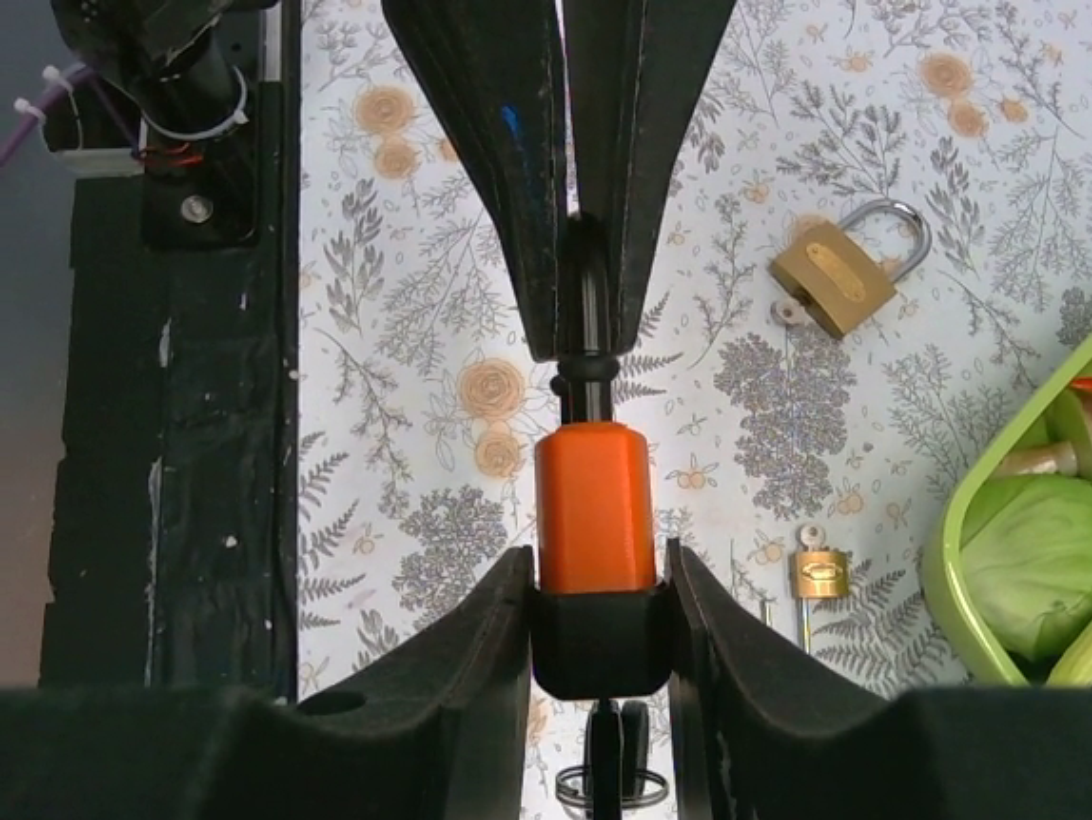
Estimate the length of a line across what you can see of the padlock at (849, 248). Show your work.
Physical size ≈ 6.4 cm
Opposite edges: (825, 223), (892, 295)
Size in pixels = √((892 − 825)² + (295 − 223)²) = 98 px
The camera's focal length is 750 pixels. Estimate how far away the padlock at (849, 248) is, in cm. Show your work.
Distance = focal length × physical size ÷ size in pixels = 750 × 6.4 ÷ 98 = 49.0 cm
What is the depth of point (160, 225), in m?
0.461
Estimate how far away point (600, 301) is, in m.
0.130
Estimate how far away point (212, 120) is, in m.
0.463
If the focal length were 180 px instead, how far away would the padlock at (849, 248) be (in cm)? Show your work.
Distance = focal length × physical size ÷ size in pixels = 180 × 6.4 ÷ 98 = 11.8 cm
